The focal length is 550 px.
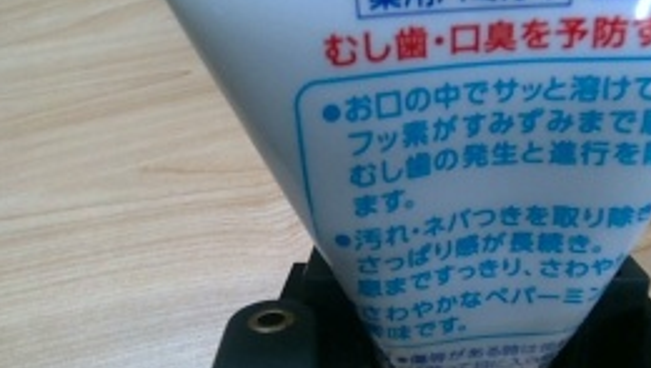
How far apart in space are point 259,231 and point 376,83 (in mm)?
173

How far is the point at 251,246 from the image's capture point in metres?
0.21

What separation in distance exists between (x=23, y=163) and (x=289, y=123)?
23.2 cm

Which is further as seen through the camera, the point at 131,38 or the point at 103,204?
the point at 131,38

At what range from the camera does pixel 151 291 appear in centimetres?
20.4

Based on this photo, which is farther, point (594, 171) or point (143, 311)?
point (143, 311)

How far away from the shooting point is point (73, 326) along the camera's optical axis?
19.8cm

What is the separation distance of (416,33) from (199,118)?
0.22 meters

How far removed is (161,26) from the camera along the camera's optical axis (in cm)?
30.1

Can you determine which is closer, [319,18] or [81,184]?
[319,18]

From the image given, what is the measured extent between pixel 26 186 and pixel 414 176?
22.7cm

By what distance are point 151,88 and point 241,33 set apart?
0.783ft

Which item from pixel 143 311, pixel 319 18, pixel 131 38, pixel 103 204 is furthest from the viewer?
pixel 131 38

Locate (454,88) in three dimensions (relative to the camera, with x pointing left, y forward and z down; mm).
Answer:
(-11, 47, -8)

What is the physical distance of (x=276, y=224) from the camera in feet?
0.71

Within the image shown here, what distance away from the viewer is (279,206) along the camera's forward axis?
0.22 meters

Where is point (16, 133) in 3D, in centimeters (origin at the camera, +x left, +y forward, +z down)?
(13.4, 25.9, -2.2)

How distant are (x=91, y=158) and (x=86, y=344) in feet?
0.28

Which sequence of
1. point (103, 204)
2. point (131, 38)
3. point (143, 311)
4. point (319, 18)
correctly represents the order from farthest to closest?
point (131, 38) → point (103, 204) → point (143, 311) → point (319, 18)

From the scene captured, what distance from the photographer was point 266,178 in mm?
231

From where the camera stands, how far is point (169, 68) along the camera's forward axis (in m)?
0.28

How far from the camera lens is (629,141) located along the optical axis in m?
0.05

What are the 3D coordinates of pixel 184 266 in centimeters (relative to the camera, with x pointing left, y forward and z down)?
(5.1, 20.9, 3.1)
